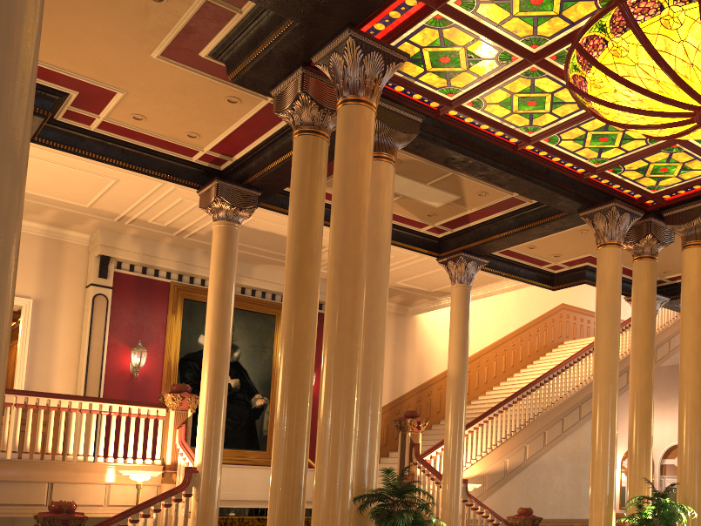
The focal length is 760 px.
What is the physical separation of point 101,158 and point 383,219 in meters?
4.28

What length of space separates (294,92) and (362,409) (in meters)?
3.16

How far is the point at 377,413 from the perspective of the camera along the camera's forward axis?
769cm

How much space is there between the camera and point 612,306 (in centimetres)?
1015

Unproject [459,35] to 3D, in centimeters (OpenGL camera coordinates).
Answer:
(102, 211, -768)

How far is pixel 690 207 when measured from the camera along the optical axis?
10195 millimetres

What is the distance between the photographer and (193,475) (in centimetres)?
988

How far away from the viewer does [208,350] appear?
34.0ft

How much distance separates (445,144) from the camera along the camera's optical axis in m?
9.30

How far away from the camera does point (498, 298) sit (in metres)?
20.6

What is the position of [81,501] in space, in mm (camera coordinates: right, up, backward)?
(-3582, -3193, -10288)

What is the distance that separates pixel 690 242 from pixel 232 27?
6.45 meters

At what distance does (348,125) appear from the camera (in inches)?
286

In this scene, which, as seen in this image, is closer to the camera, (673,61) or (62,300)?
(673,61)

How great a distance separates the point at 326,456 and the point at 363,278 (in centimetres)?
163

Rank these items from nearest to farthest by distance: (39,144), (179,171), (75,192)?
1. (39,144)
2. (179,171)
3. (75,192)

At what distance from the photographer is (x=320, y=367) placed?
1682 centimetres

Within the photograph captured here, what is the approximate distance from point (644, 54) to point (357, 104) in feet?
8.53

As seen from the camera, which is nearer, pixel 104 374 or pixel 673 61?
pixel 673 61

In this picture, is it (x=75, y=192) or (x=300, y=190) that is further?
(x=75, y=192)

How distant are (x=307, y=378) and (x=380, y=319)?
1.08 meters

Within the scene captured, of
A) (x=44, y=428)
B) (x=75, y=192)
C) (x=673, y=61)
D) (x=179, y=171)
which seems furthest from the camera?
(x=44, y=428)

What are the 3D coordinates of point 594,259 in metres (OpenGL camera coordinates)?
(4.45, 0.11, -13.79)
